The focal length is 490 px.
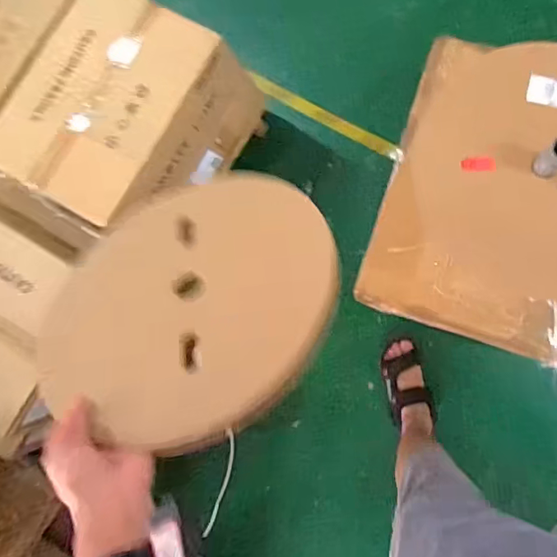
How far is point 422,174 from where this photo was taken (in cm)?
86.9

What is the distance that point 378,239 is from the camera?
943 millimetres

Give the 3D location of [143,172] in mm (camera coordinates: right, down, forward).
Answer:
(-246, -215, 1014)

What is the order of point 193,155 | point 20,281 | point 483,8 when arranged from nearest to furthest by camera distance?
point 20,281 → point 193,155 → point 483,8

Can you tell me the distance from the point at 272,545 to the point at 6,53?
1.362m

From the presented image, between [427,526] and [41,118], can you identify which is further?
[41,118]

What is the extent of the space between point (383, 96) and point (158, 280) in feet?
3.327

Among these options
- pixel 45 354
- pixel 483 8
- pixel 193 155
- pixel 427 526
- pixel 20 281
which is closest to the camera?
pixel 427 526

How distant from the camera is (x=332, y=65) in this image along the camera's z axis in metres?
1.449

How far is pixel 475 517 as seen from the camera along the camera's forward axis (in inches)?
24.03

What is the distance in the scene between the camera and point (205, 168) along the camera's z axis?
1161 millimetres

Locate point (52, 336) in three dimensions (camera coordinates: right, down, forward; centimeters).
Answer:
(-25.9, 6.1, 68.6)

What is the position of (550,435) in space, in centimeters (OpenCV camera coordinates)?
(67.9, 38.9, 116.4)

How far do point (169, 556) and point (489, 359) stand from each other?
979 millimetres

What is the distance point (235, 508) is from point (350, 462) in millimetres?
302

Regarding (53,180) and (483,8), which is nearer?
(53,180)

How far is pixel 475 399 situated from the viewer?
1203 mm

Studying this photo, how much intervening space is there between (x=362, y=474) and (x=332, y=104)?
1069 millimetres

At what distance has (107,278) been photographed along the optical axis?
0.714 meters

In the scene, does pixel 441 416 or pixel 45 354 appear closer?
pixel 45 354

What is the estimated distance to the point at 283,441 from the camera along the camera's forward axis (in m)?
1.374

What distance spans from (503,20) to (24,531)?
1619 millimetres

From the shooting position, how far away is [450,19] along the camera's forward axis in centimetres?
127.1
